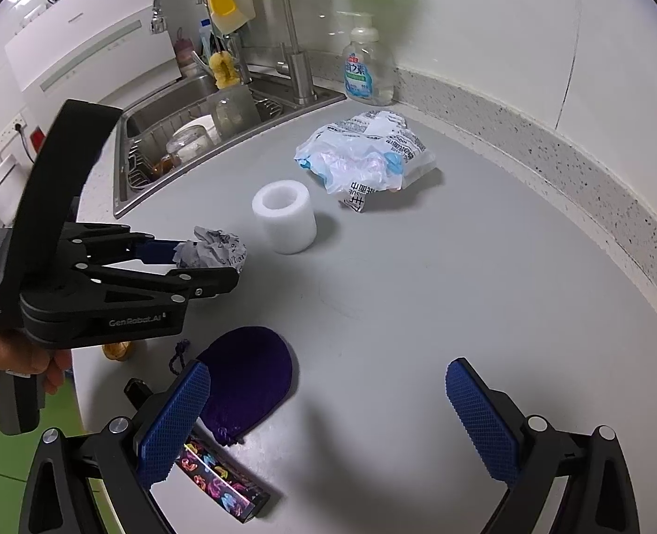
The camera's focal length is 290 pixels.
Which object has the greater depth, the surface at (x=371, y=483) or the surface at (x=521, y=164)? the surface at (x=521, y=164)
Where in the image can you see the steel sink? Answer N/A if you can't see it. (x=171, y=103)
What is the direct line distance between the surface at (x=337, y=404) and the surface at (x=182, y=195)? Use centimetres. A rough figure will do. 28 cm
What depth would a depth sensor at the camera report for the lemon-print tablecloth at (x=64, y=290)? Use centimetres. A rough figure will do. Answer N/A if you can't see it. N/A
